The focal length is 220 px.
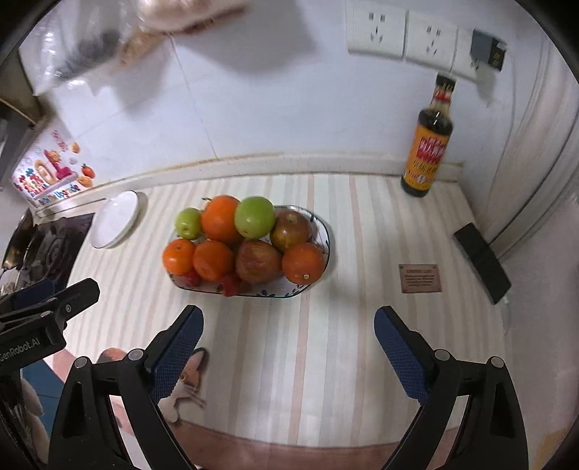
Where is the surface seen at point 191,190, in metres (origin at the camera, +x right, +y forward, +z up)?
(-0.218, 0.459, 0.124)

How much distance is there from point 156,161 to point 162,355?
0.507 metres

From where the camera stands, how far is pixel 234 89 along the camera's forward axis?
0.295 metres

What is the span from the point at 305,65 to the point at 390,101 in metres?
0.150

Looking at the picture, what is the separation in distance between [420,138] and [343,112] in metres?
0.135

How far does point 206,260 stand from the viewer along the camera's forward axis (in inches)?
11.46

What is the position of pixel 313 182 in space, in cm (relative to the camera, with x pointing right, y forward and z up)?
(4.9, 42.4, 12.4)

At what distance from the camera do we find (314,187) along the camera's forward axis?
417 millimetres

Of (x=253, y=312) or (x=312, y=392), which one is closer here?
(x=312, y=392)

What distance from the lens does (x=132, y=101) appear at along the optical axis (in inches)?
11.22

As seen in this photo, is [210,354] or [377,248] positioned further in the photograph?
[377,248]

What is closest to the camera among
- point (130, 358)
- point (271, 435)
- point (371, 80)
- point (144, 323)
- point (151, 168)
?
point (130, 358)

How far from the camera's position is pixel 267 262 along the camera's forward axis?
27.8 centimetres

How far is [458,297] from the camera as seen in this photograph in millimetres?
276

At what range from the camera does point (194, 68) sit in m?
0.252

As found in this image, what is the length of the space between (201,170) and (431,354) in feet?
1.629

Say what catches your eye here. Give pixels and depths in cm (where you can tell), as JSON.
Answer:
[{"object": "dark sauce bottle", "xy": [428, 145], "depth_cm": 28.1}, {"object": "small brown card", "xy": [420, 277], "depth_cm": 30.4}, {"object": "black phone", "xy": [481, 261]}, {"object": "gas stove", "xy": [39, 249]}, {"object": "patterned fruit bowl", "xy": [324, 231], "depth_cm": 33.3}, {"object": "empty white plate", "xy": [116, 218], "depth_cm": 44.5}]

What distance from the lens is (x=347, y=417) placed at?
21.9 cm
